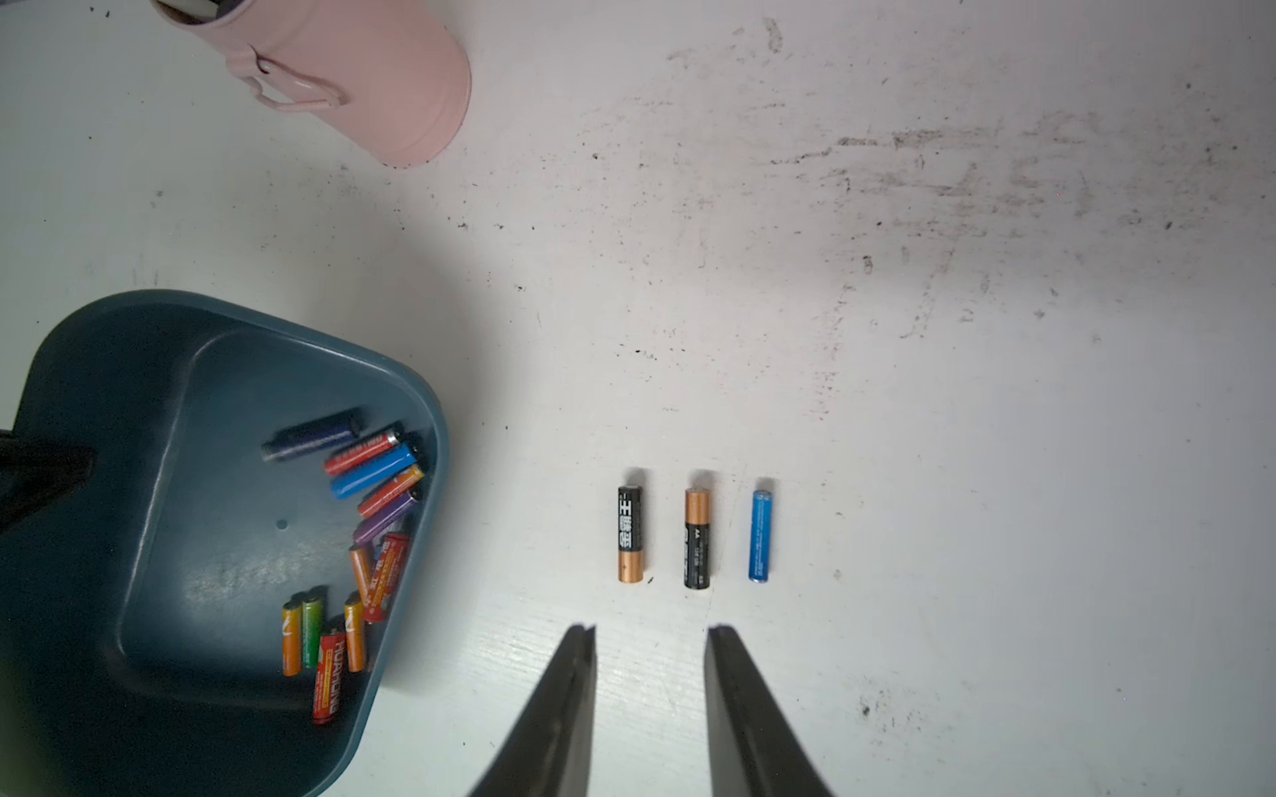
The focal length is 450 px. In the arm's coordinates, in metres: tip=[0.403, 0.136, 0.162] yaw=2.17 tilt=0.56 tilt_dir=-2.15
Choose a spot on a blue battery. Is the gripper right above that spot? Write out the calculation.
Blue battery: pixel (759, 538)
Going straight down, the gripper lands at: (705, 515)
Error right in the picture ≈ 0.027 m
Error up in the picture ≈ -0.010 m
Picture right, in the arm's axes = (cos(yaw), sin(yaw)) = (cos(2.17), sin(2.17)) = (-0.564, 0.826)
Picture up, in the arm's axes = (-sin(yaw), cos(yaw)) = (-0.826, -0.564)
Move = error right × picture right + error up × picture up = 0.027 × (-0.564, 0.826) + (-0.010) × (-0.826, -0.564) = (-0.007, 0.028) m
Target = tip + move = (0.403, 0.136) + (-0.007, 0.028) = (0.396, 0.164) m
Length of the move = √((-0.007)² + 0.028²) = 0.029 m
Lined up (within 0.02 m)? 0.029 ≥ 0.02, so no
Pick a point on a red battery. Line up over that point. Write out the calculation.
Red battery: pixel (383, 441)
Going straight down, the gripper lands at: (705, 515)
Error right in the picture ≈ -0.200 m
Error up in the picture ≈ 0.032 m
Picture right, in the arm's axes = (cos(yaw), sin(yaw)) = (cos(2.17), sin(2.17)) = (-0.564, 0.826)
Picture up, in the arm's axes = (-sin(yaw), cos(yaw)) = (-0.826, -0.564)
Move = error right × picture right + error up × picture up = -0.200 × (-0.564, 0.826) + 0.032 × (-0.826, -0.564) = (0.086, -0.183) m
Target = tip + move = (0.403, 0.136) + (0.086, -0.183) = (0.489, -0.047) m
Length of the move = √(0.086² + (-0.183)²) = 0.202 m
Lined up already (within 0.02 m)? 0.202 ≥ 0.02, so no
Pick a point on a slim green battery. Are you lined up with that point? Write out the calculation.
Slim green battery: pixel (312, 607)
Going straight down, the gripper lands at: (705, 515)
Error right in the picture ≈ -0.250 m
Error up in the picture ≈ -0.068 m
Picture right, in the arm's axes = (cos(yaw), sin(yaw)) = (cos(2.17), sin(2.17)) = (-0.564, 0.826)
Picture up, in the arm's axes = (-sin(yaw), cos(yaw)) = (-0.826, -0.564)
Move = error right × picture right + error up × picture up = -0.250 × (-0.564, 0.826) + (-0.068) × (-0.826, -0.564) = (0.197, -0.168) m
Target = tip + move = (0.403, 0.136) + (0.197, -0.168) = (0.600, -0.032) m
Length of the move = √(0.197² + (-0.168)²) = 0.259 m
Lined up (within 0.02 m)? 0.259 ≥ 0.02, so no
